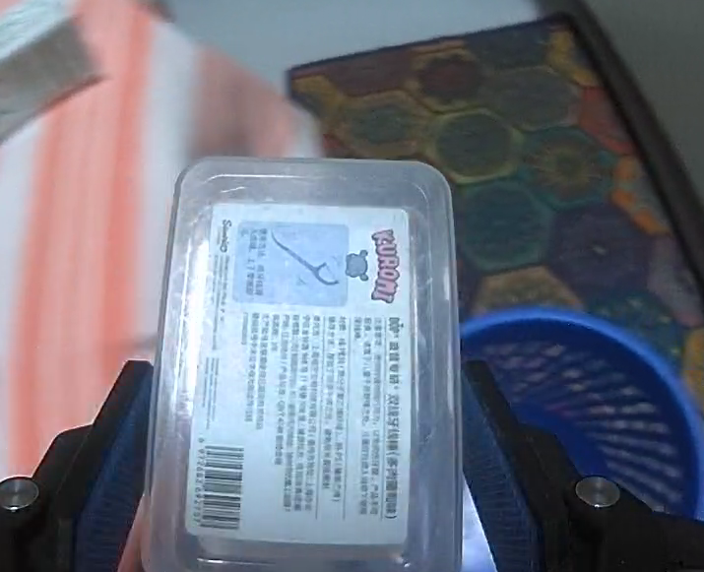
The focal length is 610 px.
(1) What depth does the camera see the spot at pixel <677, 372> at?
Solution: About 615 mm from the camera.
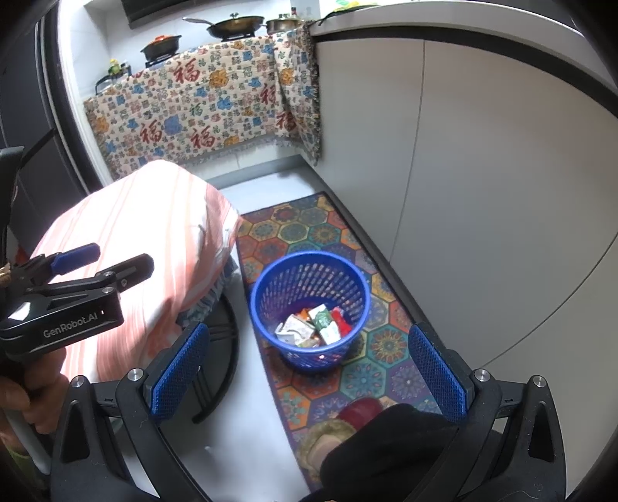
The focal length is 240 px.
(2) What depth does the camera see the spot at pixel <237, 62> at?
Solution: About 780 mm from the camera.
